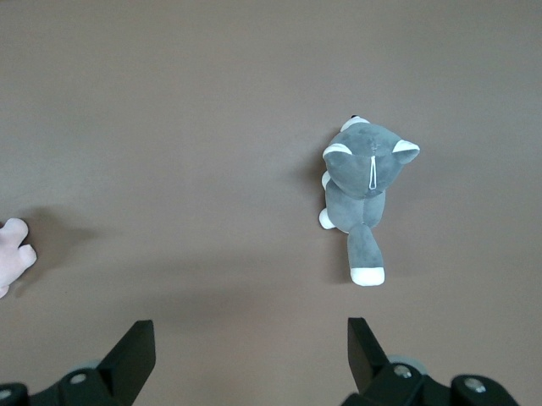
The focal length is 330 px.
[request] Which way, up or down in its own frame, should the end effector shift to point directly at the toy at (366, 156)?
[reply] up
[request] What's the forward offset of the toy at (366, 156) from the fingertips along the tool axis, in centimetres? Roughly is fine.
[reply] 32
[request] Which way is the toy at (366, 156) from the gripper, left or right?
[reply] right
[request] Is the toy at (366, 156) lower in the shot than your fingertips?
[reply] no
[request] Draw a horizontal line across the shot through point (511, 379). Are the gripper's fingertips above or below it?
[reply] above
